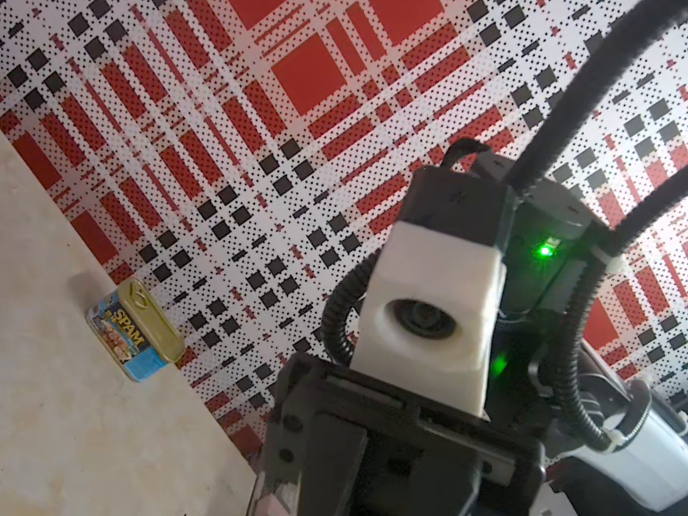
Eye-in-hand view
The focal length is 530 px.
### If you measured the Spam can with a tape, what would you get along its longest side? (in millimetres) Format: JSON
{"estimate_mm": 93}

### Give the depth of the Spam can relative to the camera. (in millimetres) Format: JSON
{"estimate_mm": 565}

